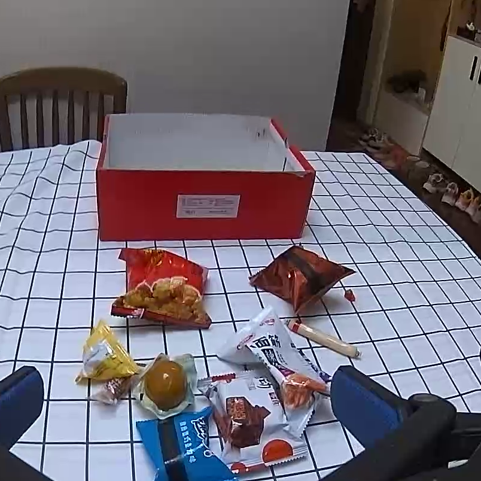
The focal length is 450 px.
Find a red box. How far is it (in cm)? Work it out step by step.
Position in the image: (174, 176)
Edge pixels: (96, 177), (314, 177)
Span in pixels = 314 - 96 = 218 px
True span ≈ 27.5 cm
Distance from the camera = focal length · true span / span in pixels = 450 · 27.5 / 218 = 56.8 cm
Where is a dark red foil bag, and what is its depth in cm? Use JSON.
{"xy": [297, 276], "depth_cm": 47.8}
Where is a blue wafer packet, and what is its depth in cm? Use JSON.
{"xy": [177, 443], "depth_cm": 33.3}
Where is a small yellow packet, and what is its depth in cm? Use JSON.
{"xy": [107, 359], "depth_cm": 38.9}
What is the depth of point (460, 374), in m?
0.424
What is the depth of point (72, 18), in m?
1.201
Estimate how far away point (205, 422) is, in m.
0.352
